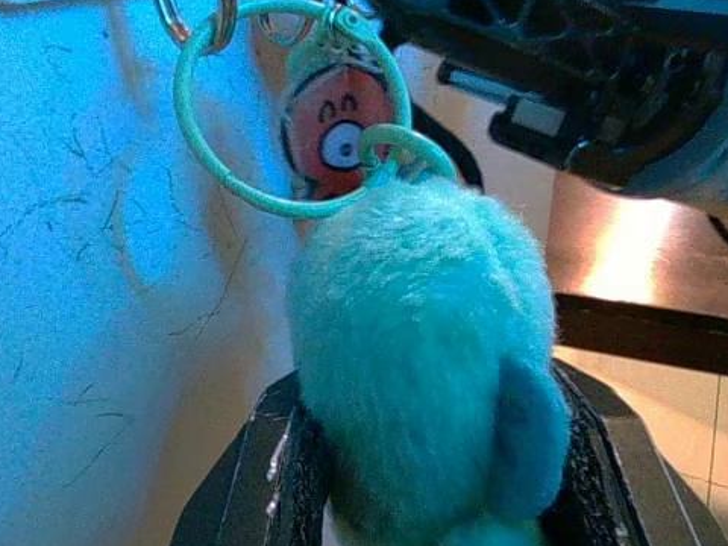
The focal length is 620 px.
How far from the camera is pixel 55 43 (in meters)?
0.10

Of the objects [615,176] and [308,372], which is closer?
[308,372]

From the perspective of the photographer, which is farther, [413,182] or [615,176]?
[615,176]

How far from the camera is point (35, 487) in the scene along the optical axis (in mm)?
100

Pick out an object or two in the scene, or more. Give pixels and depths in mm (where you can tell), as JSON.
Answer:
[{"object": "small round orange face charm", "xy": [340, 117], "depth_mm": 115}, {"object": "pale green ring", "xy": [276, 111]}]

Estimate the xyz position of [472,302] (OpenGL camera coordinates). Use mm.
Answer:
(13, -4, -74)

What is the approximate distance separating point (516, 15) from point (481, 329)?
7.5cm

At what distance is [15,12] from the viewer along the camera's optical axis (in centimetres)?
9.7

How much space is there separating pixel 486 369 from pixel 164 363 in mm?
74

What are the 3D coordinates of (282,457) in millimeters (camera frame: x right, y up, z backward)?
(-10, -23, -76)

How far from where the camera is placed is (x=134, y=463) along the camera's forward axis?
11.6 cm

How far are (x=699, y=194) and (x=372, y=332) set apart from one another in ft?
0.51

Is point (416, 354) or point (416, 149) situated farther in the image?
point (416, 149)

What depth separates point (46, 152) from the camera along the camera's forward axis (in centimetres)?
10.2

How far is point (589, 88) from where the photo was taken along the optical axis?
0.14 meters

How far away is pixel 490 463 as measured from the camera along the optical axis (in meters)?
0.07

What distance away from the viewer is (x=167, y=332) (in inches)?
4.86

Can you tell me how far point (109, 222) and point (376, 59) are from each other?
5.6 centimetres
